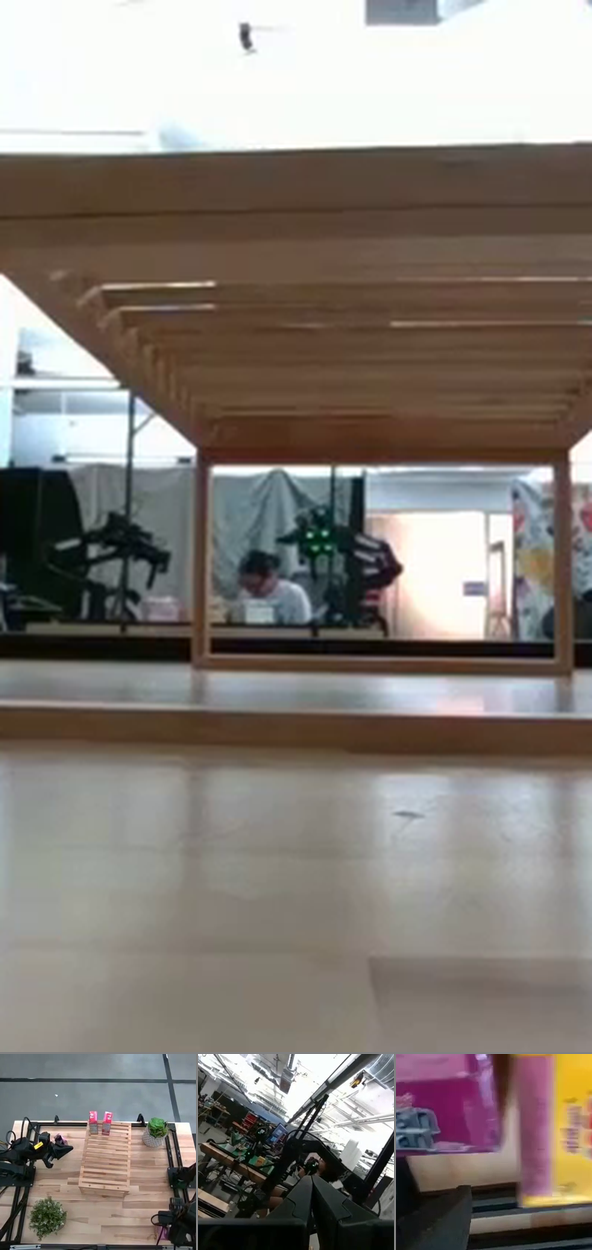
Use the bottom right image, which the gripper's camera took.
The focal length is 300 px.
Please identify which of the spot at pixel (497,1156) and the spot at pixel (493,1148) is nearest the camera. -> The spot at pixel (493,1148)
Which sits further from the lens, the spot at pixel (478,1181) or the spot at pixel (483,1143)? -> The spot at pixel (478,1181)
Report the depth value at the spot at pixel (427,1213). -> Roughly 3.3 inches
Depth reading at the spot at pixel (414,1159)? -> Roughly 10.2 inches
